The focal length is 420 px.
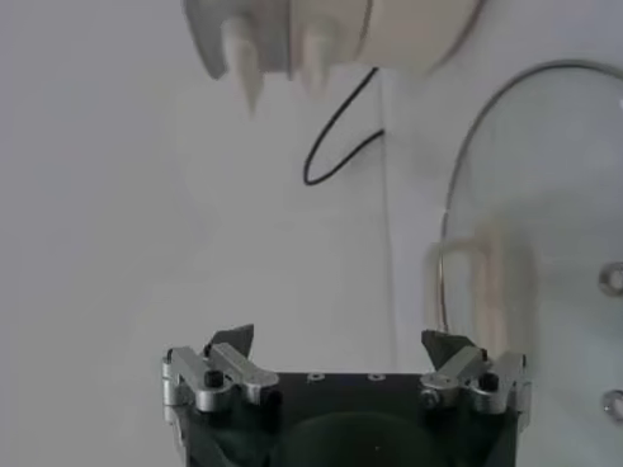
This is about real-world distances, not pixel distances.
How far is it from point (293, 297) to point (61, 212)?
36.4 centimetres

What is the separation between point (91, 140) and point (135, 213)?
129mm

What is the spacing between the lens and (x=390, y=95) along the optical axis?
0.588 metres

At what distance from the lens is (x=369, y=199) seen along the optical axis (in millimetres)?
622

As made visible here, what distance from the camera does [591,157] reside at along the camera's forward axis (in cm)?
20.4

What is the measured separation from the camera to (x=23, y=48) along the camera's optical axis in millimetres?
639

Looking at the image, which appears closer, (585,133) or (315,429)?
(315,429)

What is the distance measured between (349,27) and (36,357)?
613 mm

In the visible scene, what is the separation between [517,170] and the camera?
10.30 inches

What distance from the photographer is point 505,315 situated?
0.790 feet

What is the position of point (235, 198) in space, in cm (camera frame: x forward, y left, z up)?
(61.6, 11.1, 5.1)

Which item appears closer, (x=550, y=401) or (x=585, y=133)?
(x=585, y=133)

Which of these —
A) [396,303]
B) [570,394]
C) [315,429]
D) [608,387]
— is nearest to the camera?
[315,429]

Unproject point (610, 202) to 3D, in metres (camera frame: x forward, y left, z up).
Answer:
(0.194, -0.141, 0.015)

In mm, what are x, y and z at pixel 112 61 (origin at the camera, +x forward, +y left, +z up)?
(634, 300, 259)

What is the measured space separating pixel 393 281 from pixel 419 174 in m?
0.178

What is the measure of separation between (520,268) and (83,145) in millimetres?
617

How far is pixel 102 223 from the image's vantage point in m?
0.613

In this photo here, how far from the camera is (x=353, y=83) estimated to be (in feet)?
2.092

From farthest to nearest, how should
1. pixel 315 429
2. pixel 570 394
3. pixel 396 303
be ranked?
pixel 396 303 → pixel 570 394 → pixel 315 429

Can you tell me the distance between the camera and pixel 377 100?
64.2 cm

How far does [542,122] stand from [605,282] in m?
0.095

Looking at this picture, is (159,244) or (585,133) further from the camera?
(159,244)
